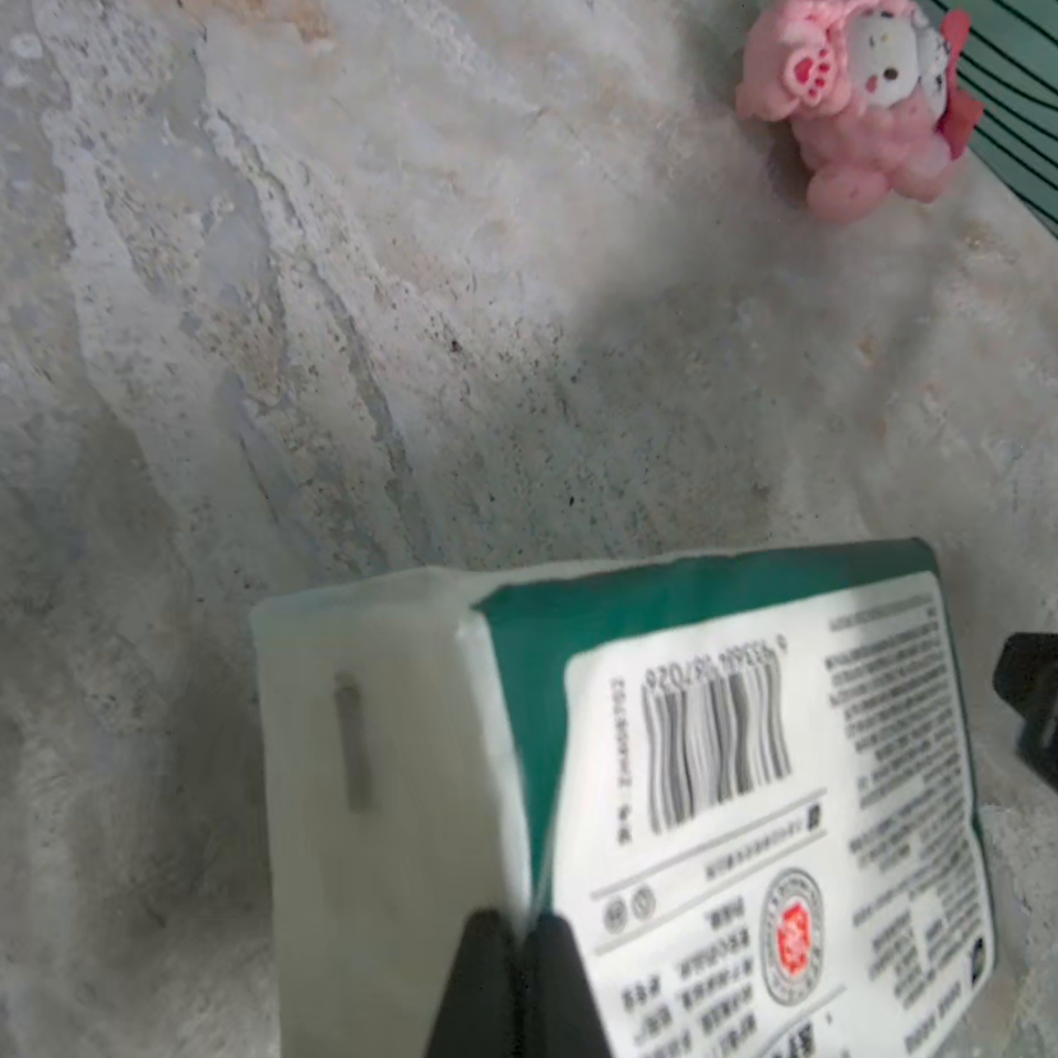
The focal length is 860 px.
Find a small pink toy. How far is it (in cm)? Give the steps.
Pixel: (850, 68)
Edges: (738, 92), (979, 118)
Apparent span = √((979 − 738)² + (118 − 92)²) = 242 px
True span ≈ 7.1 cm
Depth = focal length × true span ÷ apparent span = 860 × 7.1 ÷ 242 = 25.2 cm
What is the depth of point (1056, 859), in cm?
26.0
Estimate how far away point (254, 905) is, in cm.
17.0
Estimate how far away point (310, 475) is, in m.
0.191
